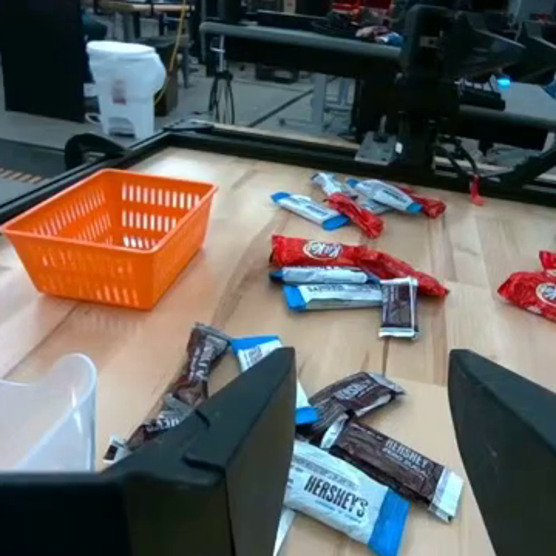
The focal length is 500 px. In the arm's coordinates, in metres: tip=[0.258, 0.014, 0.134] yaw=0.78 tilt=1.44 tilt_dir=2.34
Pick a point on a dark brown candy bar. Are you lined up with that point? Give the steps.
Dark brown candy bar: at (402, 468)
Going straight down, the gripper lands: below the image
Gap right in the image ≈ 0.045 m
Gap up in the image ≈ 0.099 m
Image right, in the arm's axes = (cos(yaw), sin(yaw)) = (cos(0.78), sin(0.78)) = (0.711, 0.703)
Image up, in the arm's axes = (-sin(yaw), cos(yaw)) = (-0.703, 0.711)
Move = gap right × image right + gap up × image up = 0.045 × (0.711, 0.703) + 0.099 × (-0.703, 0.711) = (-0.038, 0.102) m
Target = tip + move = (0.258, 0.014) + (-0.038, 0.102) = (0.220, 0.116) m
Distance to move = √((-0.038)² + 0.102²) = 0.109 m
Lined up (within 0.02 m)? 0.109 ≥ 0.02, so no
